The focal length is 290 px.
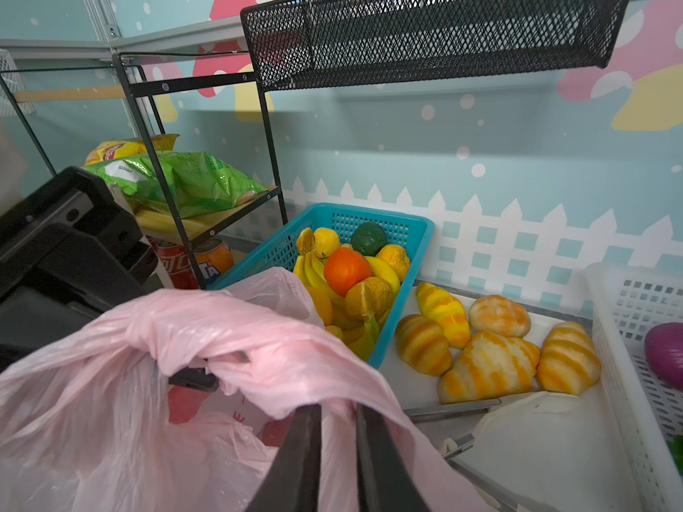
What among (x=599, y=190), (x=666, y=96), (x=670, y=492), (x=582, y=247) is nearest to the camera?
(x=670, y=492)

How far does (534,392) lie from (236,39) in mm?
683

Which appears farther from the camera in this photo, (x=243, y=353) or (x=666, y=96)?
(x=666, y=96)

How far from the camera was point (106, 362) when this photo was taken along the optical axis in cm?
10.6

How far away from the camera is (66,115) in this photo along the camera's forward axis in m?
0.605

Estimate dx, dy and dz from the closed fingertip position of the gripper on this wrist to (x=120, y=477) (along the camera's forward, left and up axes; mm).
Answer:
(23, 88, -37)

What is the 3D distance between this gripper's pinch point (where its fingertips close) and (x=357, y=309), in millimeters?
302

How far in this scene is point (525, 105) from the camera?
0.402 meters

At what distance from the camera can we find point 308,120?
0.557 meters

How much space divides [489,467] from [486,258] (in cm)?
32.4

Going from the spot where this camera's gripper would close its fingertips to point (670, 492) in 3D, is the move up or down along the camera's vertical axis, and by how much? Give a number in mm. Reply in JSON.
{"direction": "down", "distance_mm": 102}

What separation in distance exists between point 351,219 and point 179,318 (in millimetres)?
519

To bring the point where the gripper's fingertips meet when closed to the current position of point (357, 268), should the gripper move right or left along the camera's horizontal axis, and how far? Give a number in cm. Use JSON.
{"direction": "right", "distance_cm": 2.6}

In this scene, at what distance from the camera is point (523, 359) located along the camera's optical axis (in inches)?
14.31

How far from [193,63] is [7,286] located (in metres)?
0.672

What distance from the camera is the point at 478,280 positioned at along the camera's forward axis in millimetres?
559

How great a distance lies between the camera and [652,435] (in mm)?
228

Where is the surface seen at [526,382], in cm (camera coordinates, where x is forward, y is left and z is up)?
(34.6, -21.8, -13.9)

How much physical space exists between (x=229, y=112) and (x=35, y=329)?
24.87 inches

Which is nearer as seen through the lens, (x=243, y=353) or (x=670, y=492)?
(x=243, y=353)

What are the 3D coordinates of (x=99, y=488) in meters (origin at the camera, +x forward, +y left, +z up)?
(0.118, 0.098, -0.088)

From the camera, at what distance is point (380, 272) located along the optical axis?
47.4 centimetres

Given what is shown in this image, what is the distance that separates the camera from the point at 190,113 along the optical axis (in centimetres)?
67.2

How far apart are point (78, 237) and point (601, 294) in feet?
1.596

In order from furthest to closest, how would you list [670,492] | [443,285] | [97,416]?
[443,285] → [670,492] → [97,416]

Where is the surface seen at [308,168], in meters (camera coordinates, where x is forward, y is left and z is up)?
(0.608, 0.070, 0.177)
